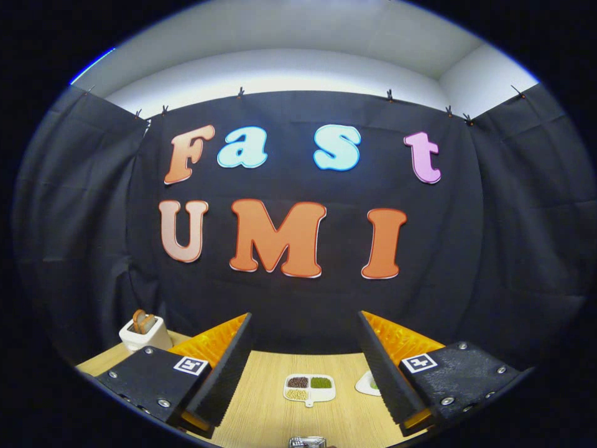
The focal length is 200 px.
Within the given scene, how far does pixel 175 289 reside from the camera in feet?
2.553

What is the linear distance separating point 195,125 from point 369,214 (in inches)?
36.30

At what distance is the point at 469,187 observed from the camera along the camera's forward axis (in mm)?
678

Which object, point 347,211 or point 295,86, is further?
point 295,86

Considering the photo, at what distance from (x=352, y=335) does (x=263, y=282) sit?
446 mm

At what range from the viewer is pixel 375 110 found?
72.0 cm

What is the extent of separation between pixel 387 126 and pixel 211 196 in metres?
0.807

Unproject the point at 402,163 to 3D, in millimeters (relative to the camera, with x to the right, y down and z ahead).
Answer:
(408, -282, 704)

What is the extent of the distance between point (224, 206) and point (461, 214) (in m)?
0.997

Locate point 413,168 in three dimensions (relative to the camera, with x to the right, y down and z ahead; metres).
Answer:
(0.458, -0.260, 0.700)

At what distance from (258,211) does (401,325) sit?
0.804 meters

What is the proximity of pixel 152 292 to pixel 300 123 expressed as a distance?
3.811ft

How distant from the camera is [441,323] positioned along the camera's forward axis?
66.9 cm

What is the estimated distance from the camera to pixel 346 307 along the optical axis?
70.8cm

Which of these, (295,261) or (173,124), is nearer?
(295,261)

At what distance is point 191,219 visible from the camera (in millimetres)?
772

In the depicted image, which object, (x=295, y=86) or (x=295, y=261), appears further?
(x=295, y=86)

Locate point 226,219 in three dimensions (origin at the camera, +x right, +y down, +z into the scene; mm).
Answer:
(-277, -20, 753)

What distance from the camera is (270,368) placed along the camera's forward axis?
539 mm

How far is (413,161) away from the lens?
0.701 meters

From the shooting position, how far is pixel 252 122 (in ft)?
2.506
